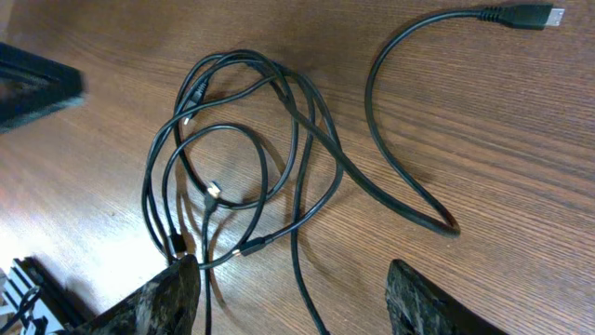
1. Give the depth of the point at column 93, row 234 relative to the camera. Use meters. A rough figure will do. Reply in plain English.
The estimated depth of the point at column 93, row 234 from the camera is 0.40 m.
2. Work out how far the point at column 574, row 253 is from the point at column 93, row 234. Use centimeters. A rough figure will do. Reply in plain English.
Taking depth into account, the point at column 574, row 253 and the point at column 93, row 234 are 50 cm apart.
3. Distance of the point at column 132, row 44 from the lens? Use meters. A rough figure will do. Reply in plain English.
The point at column 132, row 44 has a depth from the camera of 0.41 m.
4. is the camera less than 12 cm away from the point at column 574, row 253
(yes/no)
No
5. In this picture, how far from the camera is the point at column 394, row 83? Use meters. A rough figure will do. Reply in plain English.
Along the camera's viewing axis, the point at column 394, row 83 is 0.24 m out.
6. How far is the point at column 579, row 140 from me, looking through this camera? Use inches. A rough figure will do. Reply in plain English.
Along the camera's viewing axis, the point at column 579, row 140 is 7 in out.
